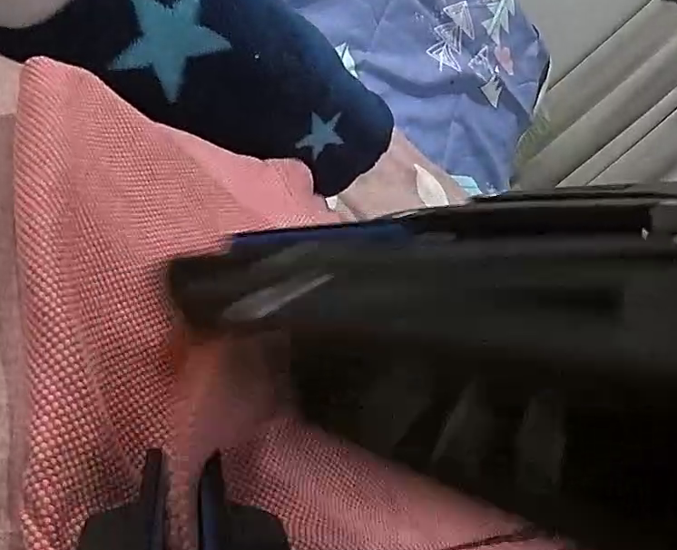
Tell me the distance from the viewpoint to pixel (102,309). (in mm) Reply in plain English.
It's about 115 mm away.
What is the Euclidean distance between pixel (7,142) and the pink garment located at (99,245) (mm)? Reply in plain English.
It's about 54 mm.
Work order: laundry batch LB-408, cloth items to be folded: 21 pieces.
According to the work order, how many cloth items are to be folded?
21 pieces
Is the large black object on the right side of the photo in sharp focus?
No, the large black object appears blurred.
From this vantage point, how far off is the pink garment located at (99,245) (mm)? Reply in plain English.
About 125 mm.
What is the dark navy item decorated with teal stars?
A piece of soft fabric
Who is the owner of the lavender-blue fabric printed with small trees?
The photo does not reveal who owns that fabric.
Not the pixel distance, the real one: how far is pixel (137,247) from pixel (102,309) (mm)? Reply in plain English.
27 mm
